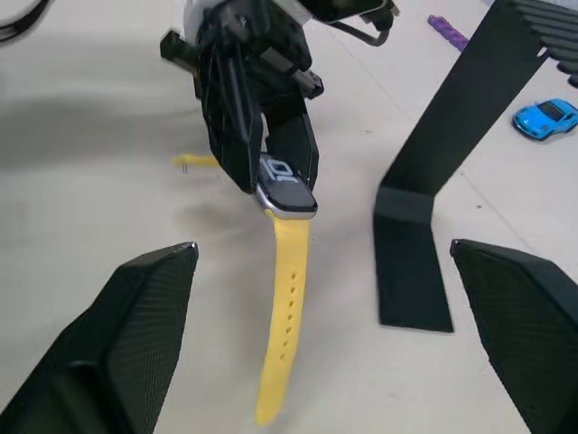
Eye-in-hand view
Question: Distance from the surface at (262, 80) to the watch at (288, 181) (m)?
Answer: My estimate is 0.066 m.

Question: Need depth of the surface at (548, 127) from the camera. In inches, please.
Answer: 16.3 in from the camera.

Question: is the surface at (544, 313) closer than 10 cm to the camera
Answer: yes

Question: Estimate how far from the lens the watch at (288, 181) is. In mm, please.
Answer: 166 mm.

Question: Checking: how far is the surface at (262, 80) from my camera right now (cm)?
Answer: Around 19.4 cm.

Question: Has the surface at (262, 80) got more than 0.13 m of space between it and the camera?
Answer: yes

